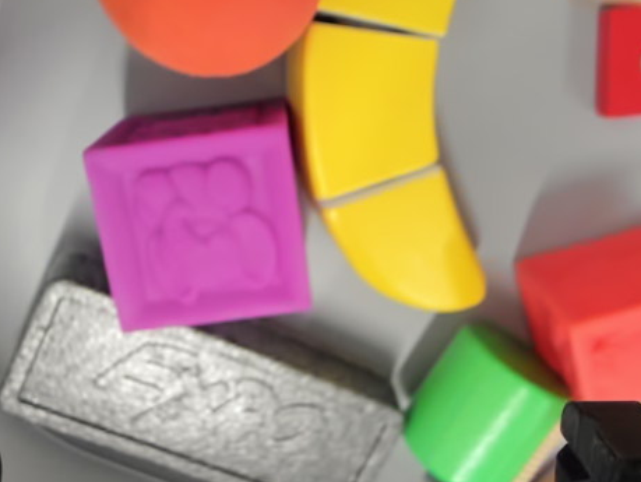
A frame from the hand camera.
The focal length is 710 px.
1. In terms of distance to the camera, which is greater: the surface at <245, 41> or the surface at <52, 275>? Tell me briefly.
It would be the surface at <52, 275>.
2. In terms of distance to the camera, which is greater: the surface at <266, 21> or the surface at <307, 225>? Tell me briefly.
It would be the surface at <307, 225>.
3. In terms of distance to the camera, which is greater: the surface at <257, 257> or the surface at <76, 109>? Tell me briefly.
It would be the surface at <76, 109>.
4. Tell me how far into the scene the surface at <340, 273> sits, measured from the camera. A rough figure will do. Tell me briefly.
I'd estimate 25 cm.
